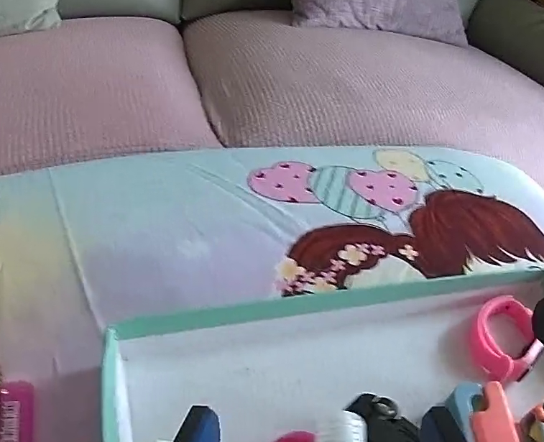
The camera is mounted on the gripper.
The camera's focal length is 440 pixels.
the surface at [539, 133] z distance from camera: 0.604 m
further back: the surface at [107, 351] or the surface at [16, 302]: the surface at [16, 302]
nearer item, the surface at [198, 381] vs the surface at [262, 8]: the surface at [198, 381]
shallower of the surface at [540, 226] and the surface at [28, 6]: the surface at [540, 226]
